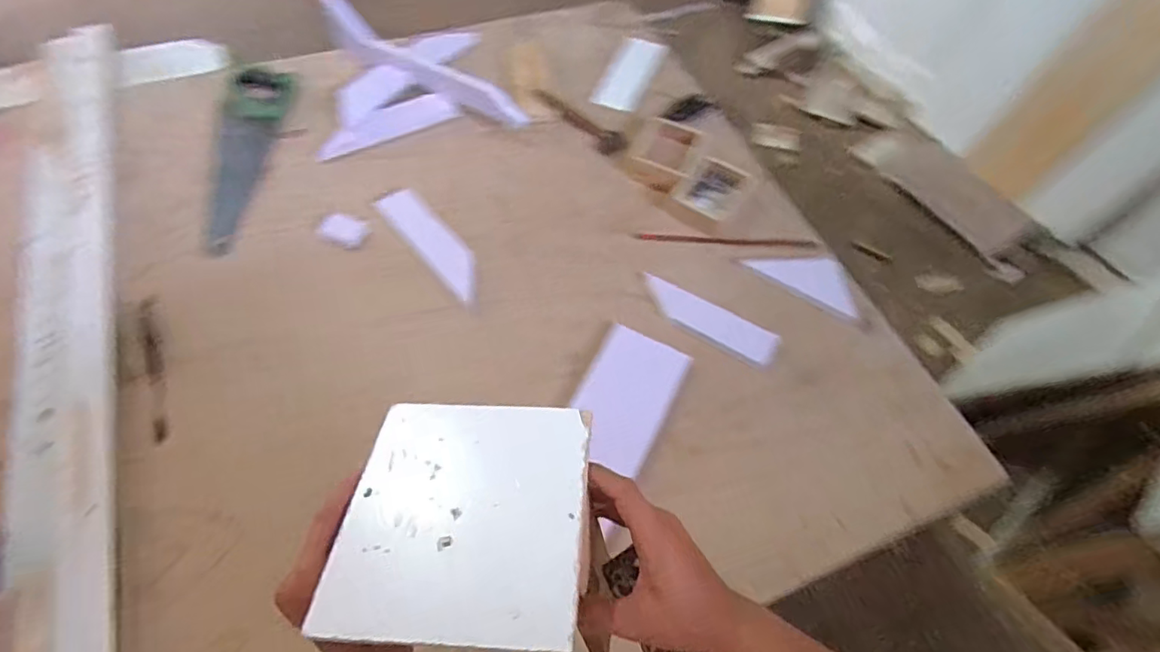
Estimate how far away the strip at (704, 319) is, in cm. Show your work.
Edge pixels: (645, 283), (777, 349)
Physical size ≈ 21.7 cm
Apparent size = √((777 − 645)² + (349 − 283)²) = 148 px
Focal length ≈ 570 px
Distance = focal length × physical size ÷ apparent size = 570 × 21.7 ÷ 148 = 83.6 cm
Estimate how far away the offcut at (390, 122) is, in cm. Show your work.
Edge pixels: (319, 151), (455, 105)
Physical size ≈ 26.4 cm
Apparent size = √((455 − 319)² + (151 − 105)²) = 144 px
Distance = focal length × physical size ÷ apparent size = 570 × 26.4 ÷ 144 = 104.5 cm
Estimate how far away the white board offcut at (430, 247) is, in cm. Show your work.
Edge pixels: (381, 197), (474, 299)
Physical size ≈ 22.0 cm
Apparent size = √((474 − 381)² + (299 − 197)²) = 138 px
Distance = focal length × physical size ÷ apparent size = 570 × 22.0 ÷ 138 = 90.9 cm
